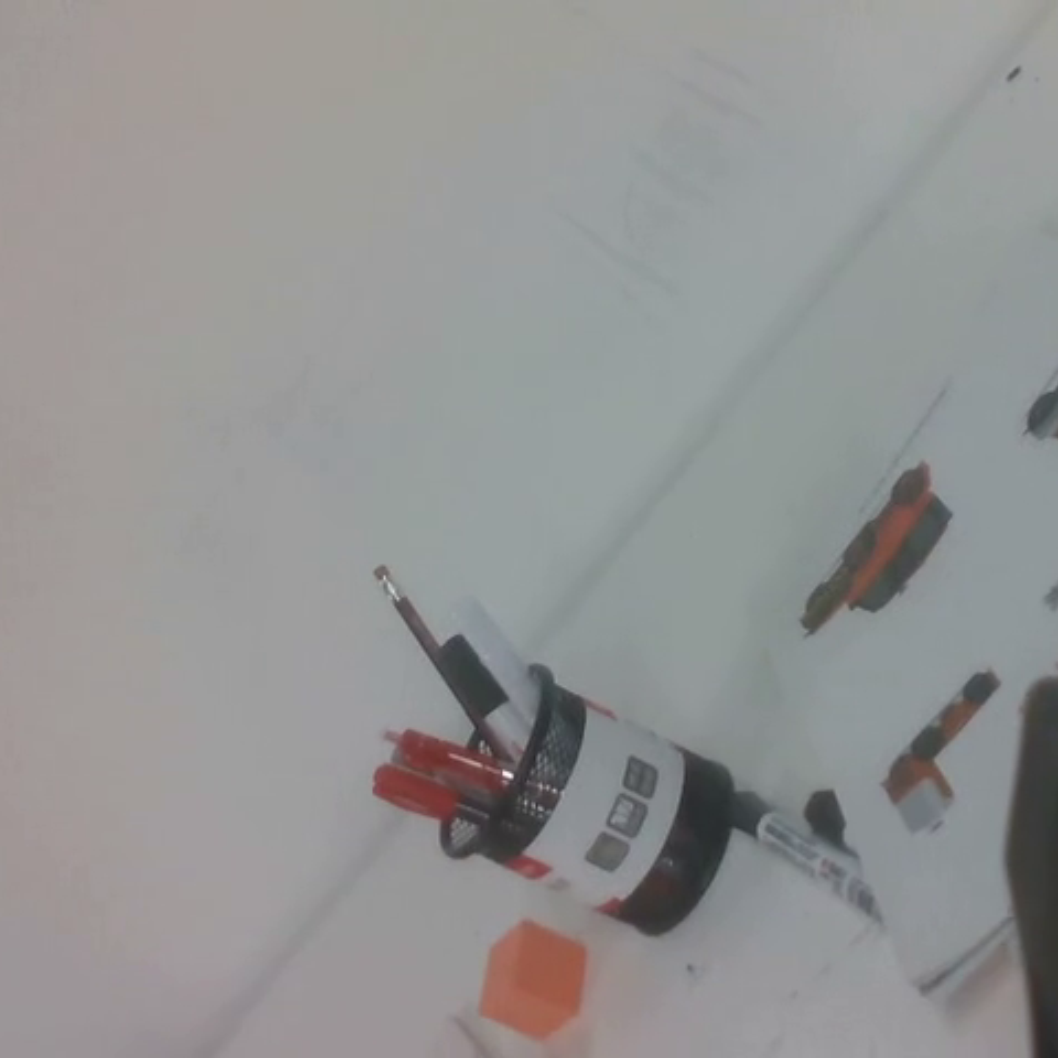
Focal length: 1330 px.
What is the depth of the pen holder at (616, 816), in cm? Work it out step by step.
Actual size ≈ 9.6 cm
Edge pixels: (515, 772), (710, 879)
Size in the image = sqrt((710 - 515)^2 + (879 - 772)^2) = 222 px
Depth = focal length * actual size / size in the image = 1330 * 9.6 / 222 = 57.5 cm
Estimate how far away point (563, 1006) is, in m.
0.616
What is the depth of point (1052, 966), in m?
0.110
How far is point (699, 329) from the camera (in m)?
0.846
